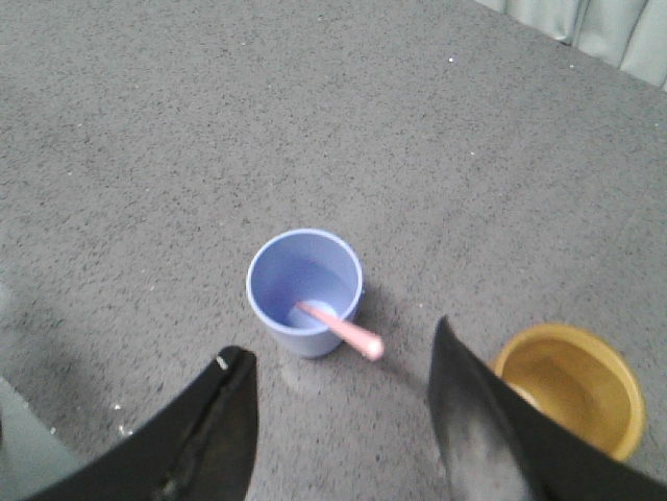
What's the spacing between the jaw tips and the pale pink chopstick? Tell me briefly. About 13.3 cm straight-line.
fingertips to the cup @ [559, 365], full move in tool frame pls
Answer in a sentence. Move 14.8 cm to the right, 12.9 cm down and 19.5 cm forward.
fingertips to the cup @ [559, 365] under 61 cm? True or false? True
